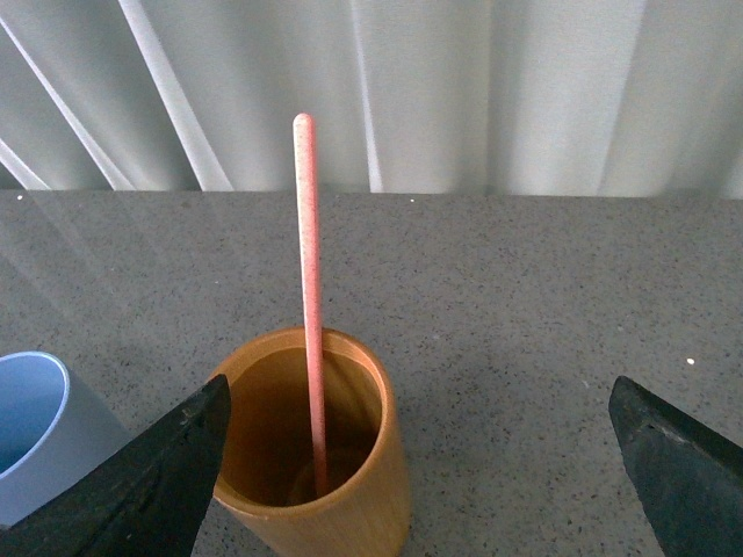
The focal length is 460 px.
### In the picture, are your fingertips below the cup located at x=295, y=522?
No.

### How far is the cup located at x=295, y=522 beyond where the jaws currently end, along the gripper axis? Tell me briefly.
0.8 inches along the approach axis.

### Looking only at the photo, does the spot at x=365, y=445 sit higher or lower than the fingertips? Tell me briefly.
In the photo, the spot at x=365, y=445 appears lower than the fingertips.

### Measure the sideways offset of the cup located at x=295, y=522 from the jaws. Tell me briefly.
1.3 inches left, more or less.

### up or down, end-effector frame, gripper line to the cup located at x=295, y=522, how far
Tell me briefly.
Roughly 3.1 inches down.

